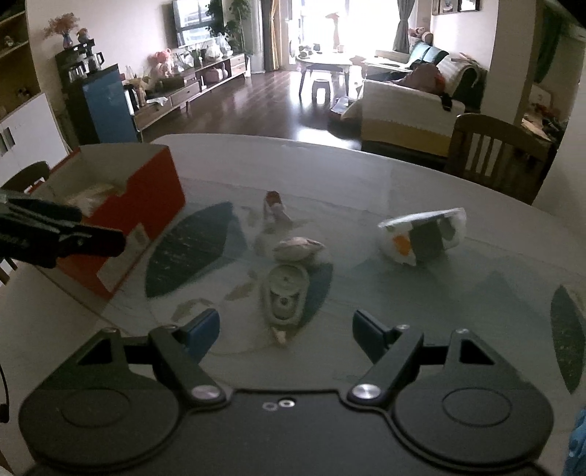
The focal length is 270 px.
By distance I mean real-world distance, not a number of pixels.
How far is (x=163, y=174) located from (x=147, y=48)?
302.9 cm

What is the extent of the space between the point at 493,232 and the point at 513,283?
0.103 m

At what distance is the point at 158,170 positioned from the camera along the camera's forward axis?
334mm

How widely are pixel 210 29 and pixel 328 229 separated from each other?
409.2 centimetres

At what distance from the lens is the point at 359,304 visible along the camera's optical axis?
0.291m

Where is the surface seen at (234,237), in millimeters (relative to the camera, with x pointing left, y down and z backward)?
(70, -20, -361)

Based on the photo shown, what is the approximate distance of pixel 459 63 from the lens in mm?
1221

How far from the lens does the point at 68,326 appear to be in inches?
10.63

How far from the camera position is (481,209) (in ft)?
1.293

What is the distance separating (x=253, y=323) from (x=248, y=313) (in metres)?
0.013

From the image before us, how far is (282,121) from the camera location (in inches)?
94.50

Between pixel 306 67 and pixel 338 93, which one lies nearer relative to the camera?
pixel 306 67

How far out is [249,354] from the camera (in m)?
0.257

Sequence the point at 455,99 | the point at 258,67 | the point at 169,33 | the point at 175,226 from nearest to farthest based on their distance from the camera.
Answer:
the point at 175,226 → the point at 455,99 → the point at 169,33 → the point at 258,67

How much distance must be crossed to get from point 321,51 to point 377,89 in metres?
2.375

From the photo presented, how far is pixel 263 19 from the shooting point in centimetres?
319.3

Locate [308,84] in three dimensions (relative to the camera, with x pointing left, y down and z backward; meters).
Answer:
(-0.282, -2.263, -3.183)

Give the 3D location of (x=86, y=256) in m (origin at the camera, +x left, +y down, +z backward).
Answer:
(0.226, 0.005, -0.249)

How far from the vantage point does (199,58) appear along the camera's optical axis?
266.9cm

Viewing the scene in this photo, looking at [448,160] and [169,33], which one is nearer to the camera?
[448,160]

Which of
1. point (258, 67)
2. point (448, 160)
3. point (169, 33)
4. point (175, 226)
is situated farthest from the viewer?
point (258, 67)

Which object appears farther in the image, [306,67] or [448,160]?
[306,67]

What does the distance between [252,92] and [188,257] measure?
11.415ft
